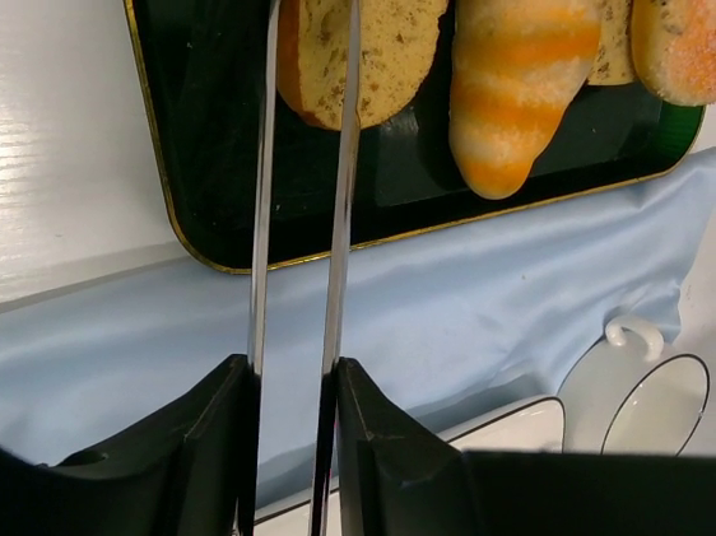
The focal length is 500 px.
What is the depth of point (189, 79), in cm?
19.0
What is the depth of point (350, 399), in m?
0.107
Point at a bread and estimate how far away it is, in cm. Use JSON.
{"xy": [525, 56], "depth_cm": 20.5}
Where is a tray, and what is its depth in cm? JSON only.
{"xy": [199, 50], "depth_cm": 18.8}
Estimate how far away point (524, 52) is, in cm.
20.5
